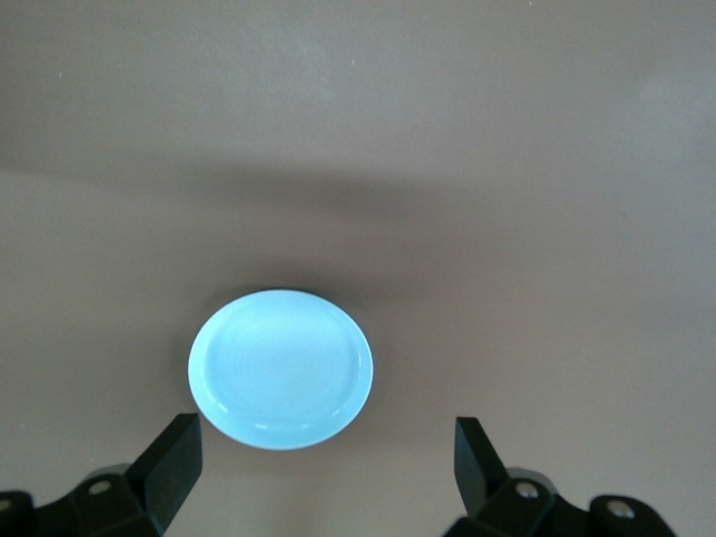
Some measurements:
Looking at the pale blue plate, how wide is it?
18.6 cm.
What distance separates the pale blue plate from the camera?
45.0 cm.
